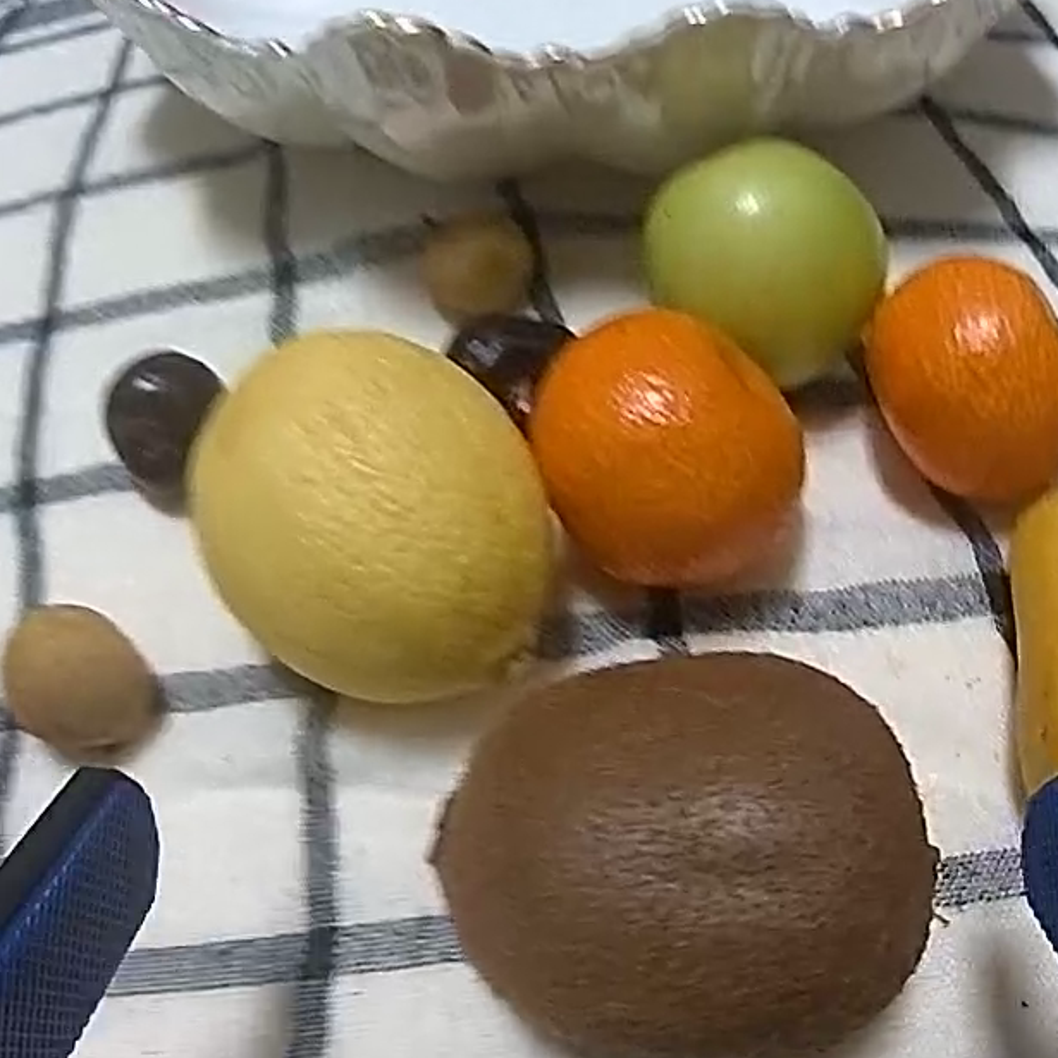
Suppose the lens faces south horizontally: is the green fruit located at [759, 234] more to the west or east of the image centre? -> west
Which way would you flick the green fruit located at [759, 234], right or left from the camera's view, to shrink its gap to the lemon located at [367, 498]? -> left
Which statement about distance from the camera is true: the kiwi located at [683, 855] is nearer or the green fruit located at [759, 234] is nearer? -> the kiwi is nearer
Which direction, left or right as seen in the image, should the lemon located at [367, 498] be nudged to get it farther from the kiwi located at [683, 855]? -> left
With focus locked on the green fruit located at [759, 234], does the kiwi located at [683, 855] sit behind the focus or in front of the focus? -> in front of the focus
